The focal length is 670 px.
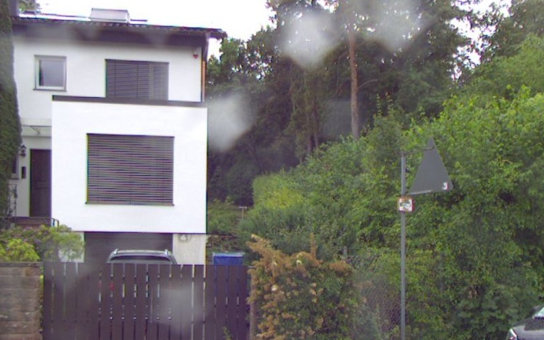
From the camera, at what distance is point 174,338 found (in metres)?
9.25

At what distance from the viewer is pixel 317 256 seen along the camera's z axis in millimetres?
8658

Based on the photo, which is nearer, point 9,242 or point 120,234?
point 9,242

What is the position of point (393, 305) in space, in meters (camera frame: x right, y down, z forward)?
(1.92, 2.05, 10.54)

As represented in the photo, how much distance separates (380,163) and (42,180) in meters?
10.4

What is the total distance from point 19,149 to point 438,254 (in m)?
14.1

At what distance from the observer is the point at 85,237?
17.8 meters

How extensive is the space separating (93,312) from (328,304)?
3.25 meters

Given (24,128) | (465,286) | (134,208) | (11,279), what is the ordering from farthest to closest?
(24,128) → (134,208) → (465,286) → (11,279)

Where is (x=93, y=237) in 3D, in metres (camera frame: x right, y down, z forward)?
(-4.80, 1.75, 17.90)

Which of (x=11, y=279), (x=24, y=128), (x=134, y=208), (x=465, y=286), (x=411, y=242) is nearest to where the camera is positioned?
(x=11, y=279)

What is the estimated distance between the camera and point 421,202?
12.3 metres

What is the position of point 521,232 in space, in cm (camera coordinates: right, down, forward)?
(438, 108, 1199)

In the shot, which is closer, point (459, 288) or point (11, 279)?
point (11, 279)

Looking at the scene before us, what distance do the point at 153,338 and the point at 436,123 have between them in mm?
6881

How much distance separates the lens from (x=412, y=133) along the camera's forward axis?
14.7 metres

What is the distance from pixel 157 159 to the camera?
59.5ft

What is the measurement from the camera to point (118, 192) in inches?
700

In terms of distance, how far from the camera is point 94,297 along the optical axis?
9.07 metres

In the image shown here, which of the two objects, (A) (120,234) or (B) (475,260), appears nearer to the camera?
(B) (475,260)

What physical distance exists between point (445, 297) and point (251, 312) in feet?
12.5

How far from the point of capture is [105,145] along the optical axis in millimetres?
17956

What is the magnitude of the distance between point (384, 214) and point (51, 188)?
8.74 m
